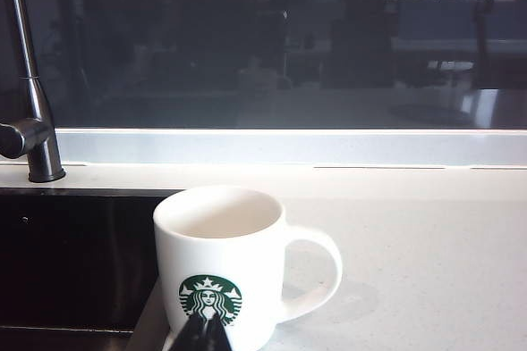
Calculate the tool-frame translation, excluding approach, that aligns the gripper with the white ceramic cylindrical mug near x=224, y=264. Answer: left: 0.6 cm and down: 8.2 cm
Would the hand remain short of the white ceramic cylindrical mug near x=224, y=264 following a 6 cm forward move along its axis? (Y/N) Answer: Y
